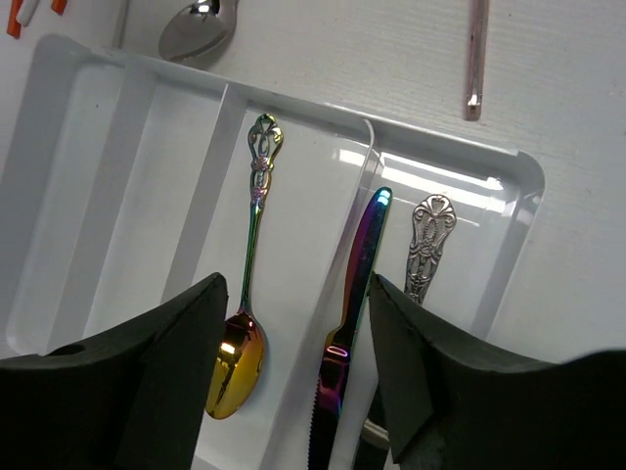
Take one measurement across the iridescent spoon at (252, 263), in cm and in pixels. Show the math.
Real span: about 19.8 cm
Edge pixels: (229, 415), (275, 120)
Span in the image = sqrt((275 - 229)^2 + (415 - 120)^2) = 299 px
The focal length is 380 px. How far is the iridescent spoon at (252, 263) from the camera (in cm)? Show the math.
Depth = focal length * real span / span in the image = 380 * 19.8 / 299 = 25.2 cm
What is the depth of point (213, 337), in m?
0.134
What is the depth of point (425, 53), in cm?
24.6
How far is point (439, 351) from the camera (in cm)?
7.7
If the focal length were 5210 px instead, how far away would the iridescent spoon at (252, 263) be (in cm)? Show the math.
Depth = focal length * real span / span in the image = 5210 * 19.8 / 299 = 345.0 cm
